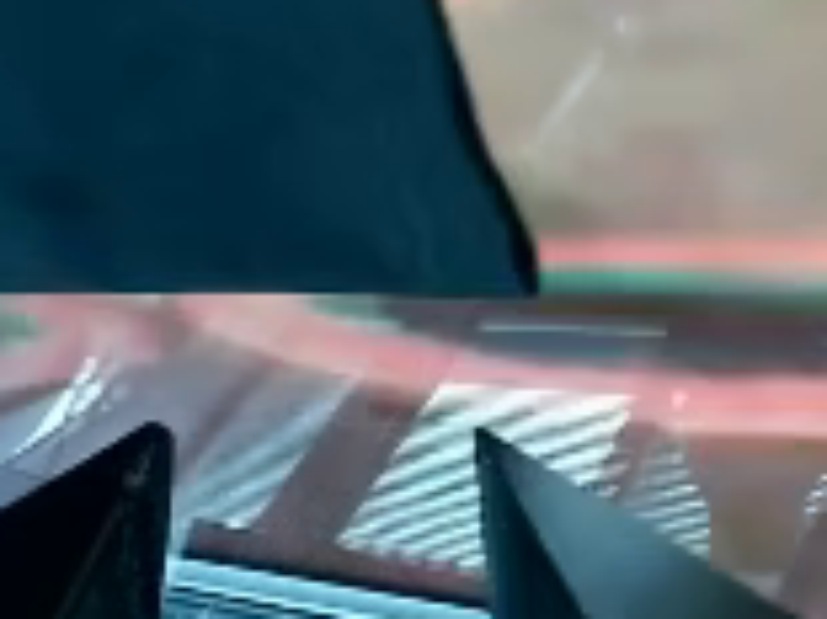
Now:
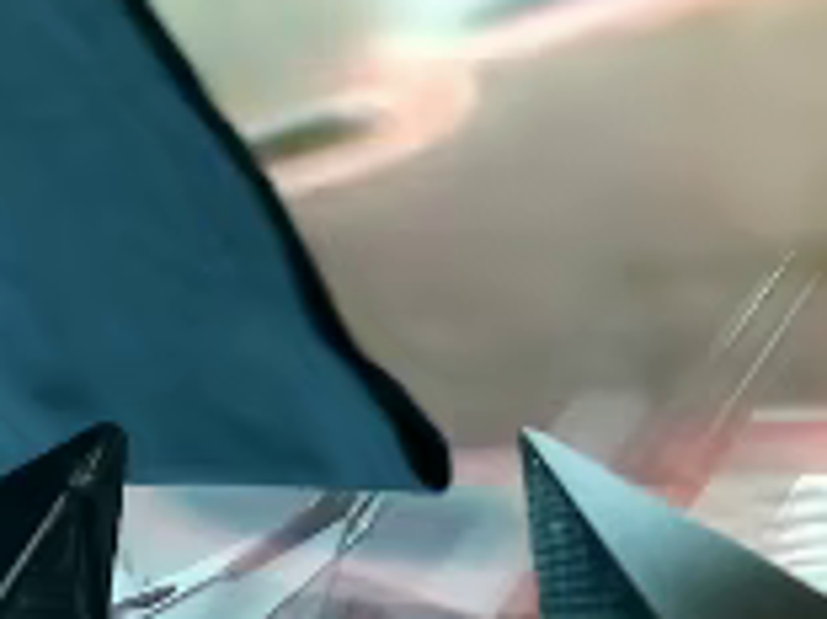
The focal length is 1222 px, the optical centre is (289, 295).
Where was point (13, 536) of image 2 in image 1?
on the gripper
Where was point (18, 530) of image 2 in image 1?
on the gripper
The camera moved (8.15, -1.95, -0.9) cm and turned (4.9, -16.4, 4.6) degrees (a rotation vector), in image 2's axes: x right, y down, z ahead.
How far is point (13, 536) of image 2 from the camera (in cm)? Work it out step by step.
Match in image 1: it moves with the camera, so can't triangulate
Estimated depth ≈ 8.6 cm
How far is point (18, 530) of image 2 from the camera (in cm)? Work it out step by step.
Match in image 1: it moves with the camera, so can't triangulate
Estimated depth ≈ 8.7 cm
